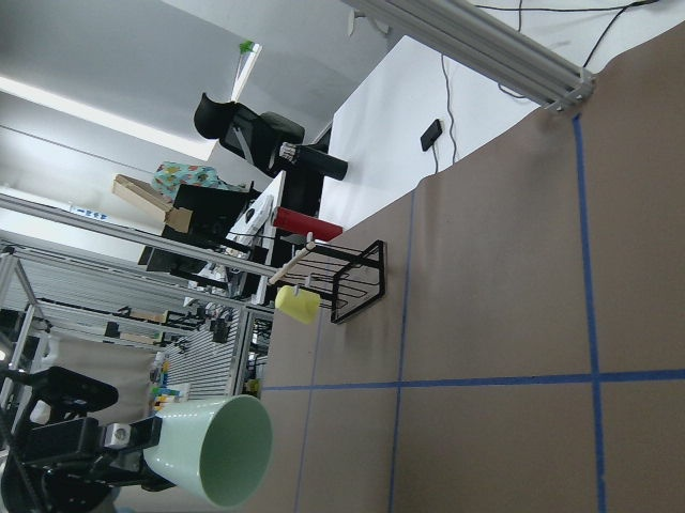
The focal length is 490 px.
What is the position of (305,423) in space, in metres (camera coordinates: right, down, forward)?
(-0.092, 0.418, 1.219)

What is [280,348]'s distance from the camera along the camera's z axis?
59.94 inches

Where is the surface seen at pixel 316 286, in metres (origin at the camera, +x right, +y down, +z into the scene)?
(-0.074, 0.090, 1.374)

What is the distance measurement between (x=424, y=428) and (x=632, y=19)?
72.7 centimetres

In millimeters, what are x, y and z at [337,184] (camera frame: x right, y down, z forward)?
(-18, -249, 1740)

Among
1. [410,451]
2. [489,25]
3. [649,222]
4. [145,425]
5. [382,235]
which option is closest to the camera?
[145,425]

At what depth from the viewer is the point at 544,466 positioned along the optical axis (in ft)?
1.91

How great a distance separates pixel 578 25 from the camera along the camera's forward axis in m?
0.87

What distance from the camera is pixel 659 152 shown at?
553 millimetres

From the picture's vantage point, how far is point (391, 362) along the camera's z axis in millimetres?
941

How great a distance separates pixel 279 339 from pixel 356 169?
0.60m

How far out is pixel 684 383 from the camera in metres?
0.47

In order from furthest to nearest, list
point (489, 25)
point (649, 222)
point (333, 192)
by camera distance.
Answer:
point (333, 192) → point (489, 25) → point (649, 222)

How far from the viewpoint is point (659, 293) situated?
1.680 ft

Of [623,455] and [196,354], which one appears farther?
[196,354]

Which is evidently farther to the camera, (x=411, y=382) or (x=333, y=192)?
(x=333, y=192)

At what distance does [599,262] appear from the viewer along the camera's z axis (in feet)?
1.93

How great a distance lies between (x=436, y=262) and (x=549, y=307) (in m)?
0.28

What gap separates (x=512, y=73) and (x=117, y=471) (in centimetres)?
62.9

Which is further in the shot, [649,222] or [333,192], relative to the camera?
[333,192]

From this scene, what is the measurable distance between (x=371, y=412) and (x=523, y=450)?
388 mm

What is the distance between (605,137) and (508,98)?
1.332ft

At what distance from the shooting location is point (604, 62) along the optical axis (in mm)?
800
